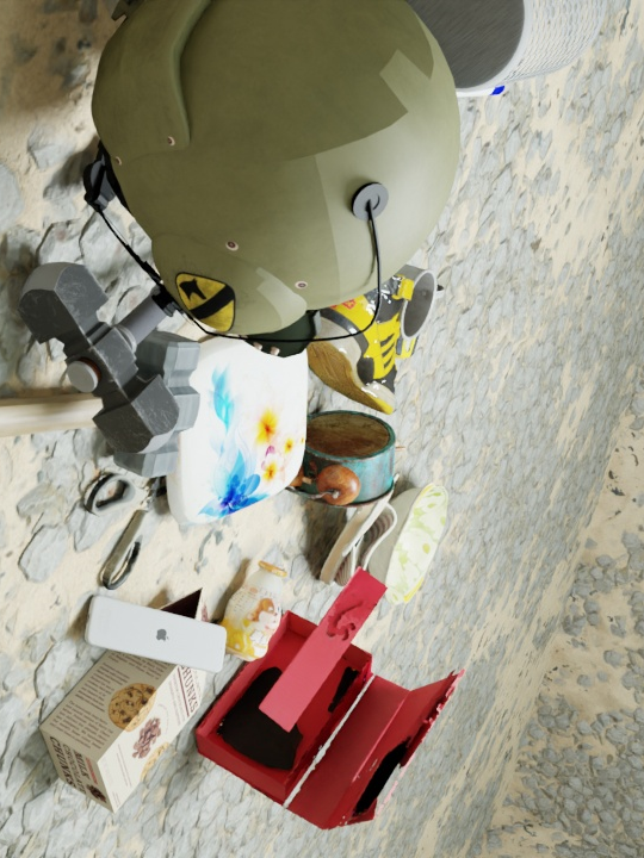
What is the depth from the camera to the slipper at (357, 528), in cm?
136.4
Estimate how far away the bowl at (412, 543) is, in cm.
160.5
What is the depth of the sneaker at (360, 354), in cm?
119.2
